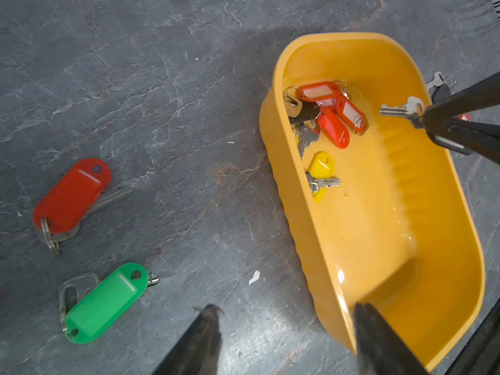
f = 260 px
Is the green-tagged key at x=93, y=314 further left than the gripper is?
a: Yes b: No
a
up or down in the cam view to aim at the green-tagged key
a: down b: up
a
How much does the wrist need to advance for the fingertips to be even with the green-tagged key?
a: 17 millimetres b: 26 millimetres c: 11 millimetres d: 39 millimetres
d
